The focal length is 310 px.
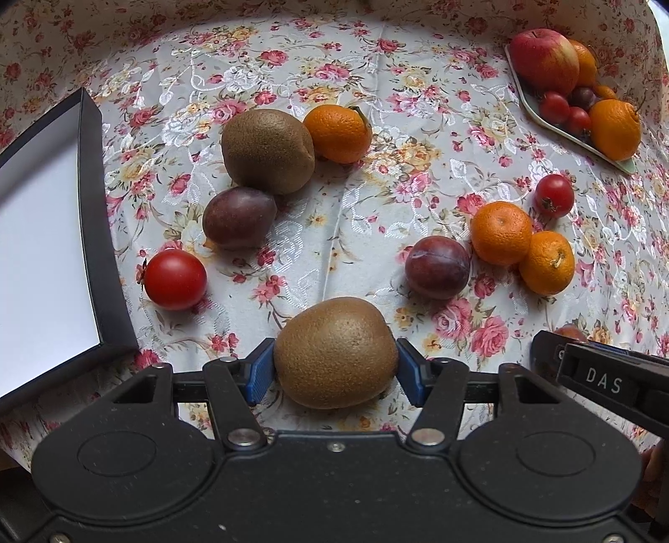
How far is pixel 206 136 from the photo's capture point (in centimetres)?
19.6

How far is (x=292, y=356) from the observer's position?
4.92 inches

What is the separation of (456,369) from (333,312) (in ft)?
0.189

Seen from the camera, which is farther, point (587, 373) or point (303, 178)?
point (303, 178)

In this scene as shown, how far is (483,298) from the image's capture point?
0.597 ft

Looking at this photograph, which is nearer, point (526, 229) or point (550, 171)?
point (526, 229)

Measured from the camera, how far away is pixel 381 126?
210mm

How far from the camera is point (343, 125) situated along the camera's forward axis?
6.49 inches

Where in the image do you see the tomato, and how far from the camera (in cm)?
[176, 279], 14.5 cm

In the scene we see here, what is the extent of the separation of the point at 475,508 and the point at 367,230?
0.535 feet

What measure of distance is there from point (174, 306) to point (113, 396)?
3.47 inches

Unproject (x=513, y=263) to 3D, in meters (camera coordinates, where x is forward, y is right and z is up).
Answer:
(0.172, 0.109, 0.005)

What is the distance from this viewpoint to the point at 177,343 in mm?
160

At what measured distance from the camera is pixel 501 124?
22.5 centimetres

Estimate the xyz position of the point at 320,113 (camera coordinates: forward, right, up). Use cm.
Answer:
(16.8, -1.0, 9.3)

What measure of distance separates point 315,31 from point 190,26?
14.5cm

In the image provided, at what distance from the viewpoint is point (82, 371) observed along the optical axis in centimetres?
13.5

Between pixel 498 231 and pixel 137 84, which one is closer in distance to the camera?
pixel 498 231
